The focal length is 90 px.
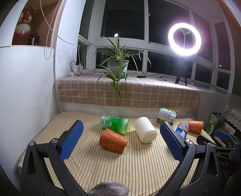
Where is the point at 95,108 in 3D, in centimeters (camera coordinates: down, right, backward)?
(7.8, -14.9, -52.5)

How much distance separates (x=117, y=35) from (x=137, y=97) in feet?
3.43

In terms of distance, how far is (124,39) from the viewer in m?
1.09

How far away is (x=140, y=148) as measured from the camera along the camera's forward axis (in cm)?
30.9

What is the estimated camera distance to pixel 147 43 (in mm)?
1101

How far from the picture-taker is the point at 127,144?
1.079 ft

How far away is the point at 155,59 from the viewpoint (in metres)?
1.21

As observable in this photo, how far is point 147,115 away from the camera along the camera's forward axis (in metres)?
0.54

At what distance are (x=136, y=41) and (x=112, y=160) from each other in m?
1.29

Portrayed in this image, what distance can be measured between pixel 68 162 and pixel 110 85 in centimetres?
40.1

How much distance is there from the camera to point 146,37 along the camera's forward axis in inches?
41.97

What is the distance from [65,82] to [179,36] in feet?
2.80

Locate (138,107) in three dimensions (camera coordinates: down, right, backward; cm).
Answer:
(6.7, 10.0, -51.8)

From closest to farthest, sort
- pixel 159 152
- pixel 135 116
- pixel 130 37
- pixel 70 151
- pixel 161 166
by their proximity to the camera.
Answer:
pixel 70 151
pixel 161 166
pixel 159 152
pixel 135 116
pixel 130 37

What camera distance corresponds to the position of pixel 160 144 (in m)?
0.32

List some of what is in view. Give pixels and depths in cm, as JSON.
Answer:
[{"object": "striped table", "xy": [135, 162], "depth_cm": 24.2}]

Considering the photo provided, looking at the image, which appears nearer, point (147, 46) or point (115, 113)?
point (115, 113)

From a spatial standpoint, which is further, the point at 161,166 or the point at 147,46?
the point at 147,46
